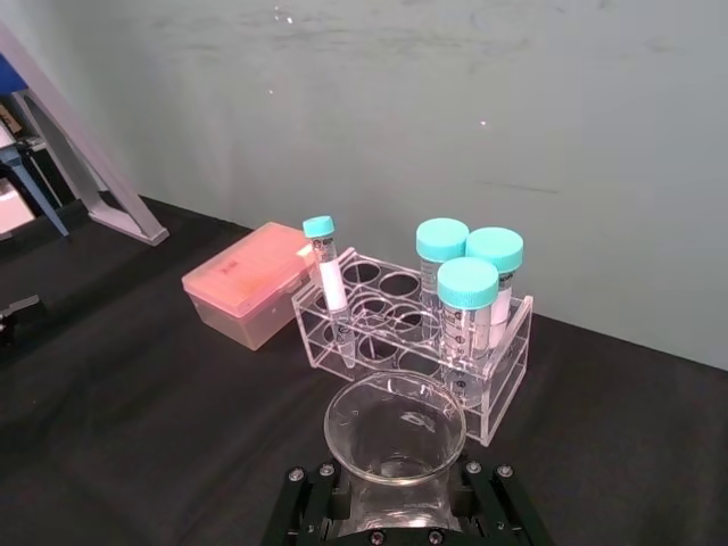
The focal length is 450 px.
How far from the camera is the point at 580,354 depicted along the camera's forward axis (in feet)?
1.13

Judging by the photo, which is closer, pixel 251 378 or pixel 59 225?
pixel 251 378

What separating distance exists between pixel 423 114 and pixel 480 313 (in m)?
0.47

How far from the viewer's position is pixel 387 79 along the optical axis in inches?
25.60

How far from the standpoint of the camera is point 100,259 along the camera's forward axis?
0.56 m

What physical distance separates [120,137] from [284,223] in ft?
1.99

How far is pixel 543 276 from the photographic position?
0.69m

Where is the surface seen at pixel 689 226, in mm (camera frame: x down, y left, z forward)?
(-56, -390, 529)

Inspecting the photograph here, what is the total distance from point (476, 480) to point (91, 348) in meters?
0.42

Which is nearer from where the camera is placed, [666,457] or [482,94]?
[666,457]

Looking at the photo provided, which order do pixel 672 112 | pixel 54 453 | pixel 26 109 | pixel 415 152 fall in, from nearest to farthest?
pixel 54 453 < pixel 672 112 < pixel 26 109 < pixel 415 152

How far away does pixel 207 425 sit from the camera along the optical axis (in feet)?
1.12

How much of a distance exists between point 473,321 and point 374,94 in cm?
52.1

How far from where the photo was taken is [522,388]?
32.8 cm

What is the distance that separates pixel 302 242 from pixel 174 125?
30.84 inches

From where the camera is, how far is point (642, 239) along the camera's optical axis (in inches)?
22.43

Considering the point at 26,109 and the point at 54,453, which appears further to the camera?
the point at 26,109

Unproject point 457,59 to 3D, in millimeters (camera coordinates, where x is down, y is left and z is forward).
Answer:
(-277, -122, 576)

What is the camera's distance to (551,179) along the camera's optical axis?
1.948ft

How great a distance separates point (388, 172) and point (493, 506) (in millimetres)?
670

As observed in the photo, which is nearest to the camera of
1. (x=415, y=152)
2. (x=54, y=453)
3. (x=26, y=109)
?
(x=54, y=453)

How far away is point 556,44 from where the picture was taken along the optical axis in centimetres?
50.3

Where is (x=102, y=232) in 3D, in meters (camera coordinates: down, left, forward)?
(-0.057, 0.360, 0.615)
